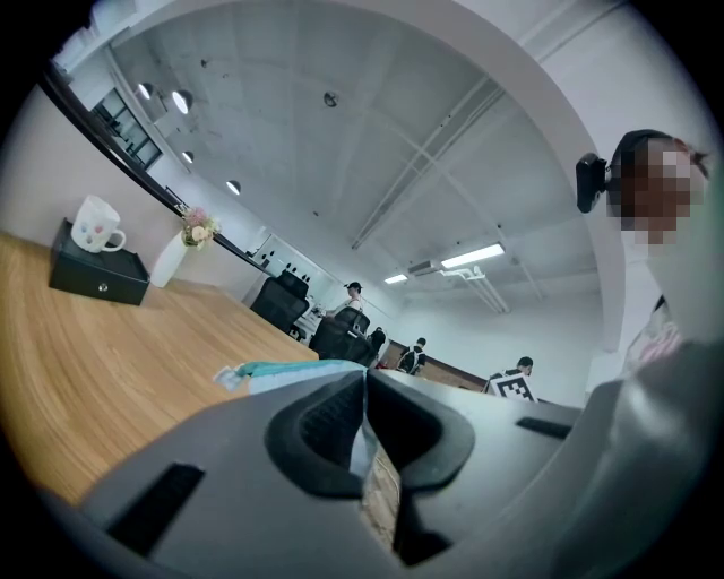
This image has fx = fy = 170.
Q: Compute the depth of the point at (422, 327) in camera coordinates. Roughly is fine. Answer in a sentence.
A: The point at (422, 327) appears at a camera distance of 468 cm.
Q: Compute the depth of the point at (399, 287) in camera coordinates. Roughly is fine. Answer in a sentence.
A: The point at (399, 287) appears at a camera distance of 604 cm.
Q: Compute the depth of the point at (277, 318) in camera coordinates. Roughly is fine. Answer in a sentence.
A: The point at (277, 318) appears at a camera distance of 154 cm.
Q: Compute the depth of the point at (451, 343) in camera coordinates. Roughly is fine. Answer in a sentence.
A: The point at (451, 343) appears at a camera distance of 350 cm.
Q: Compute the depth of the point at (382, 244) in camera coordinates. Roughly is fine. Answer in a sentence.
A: The point at (382, 244) appears at a camera distance of 486 cm.
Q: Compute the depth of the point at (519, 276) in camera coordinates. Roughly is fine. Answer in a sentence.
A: The point at (519, 276) appears at a camera distance of 239 cm.
